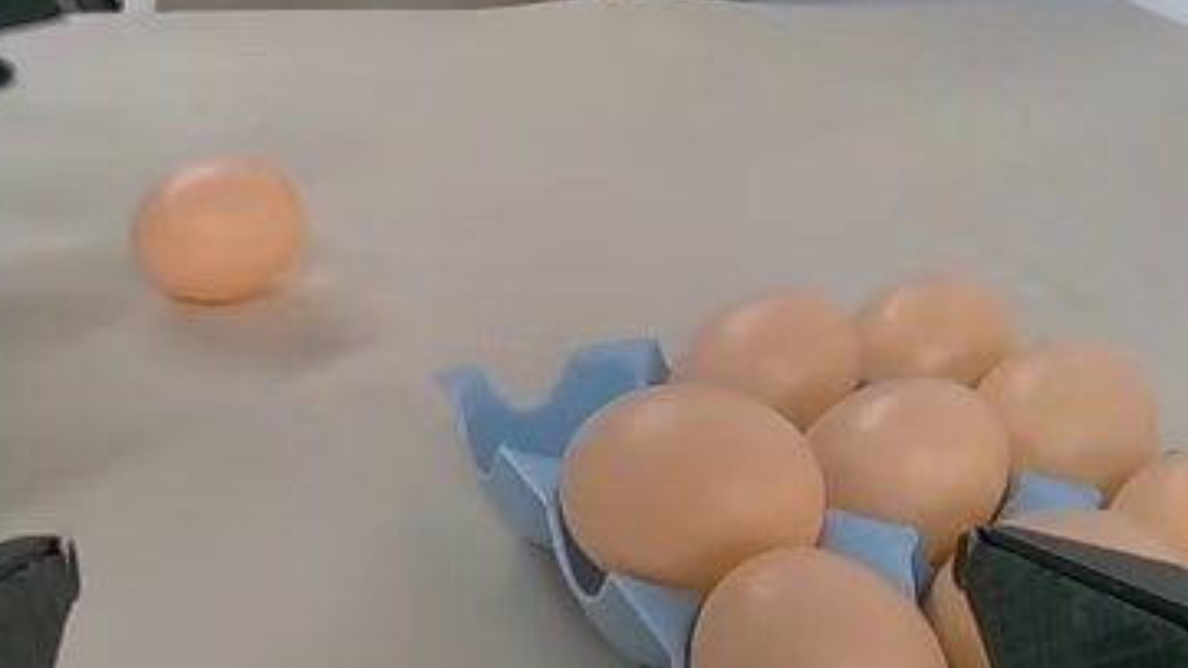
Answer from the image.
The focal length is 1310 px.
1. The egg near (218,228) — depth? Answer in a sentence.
The egg near (218,228) has a depth from the camera of 0.372m.
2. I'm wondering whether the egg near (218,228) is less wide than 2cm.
no
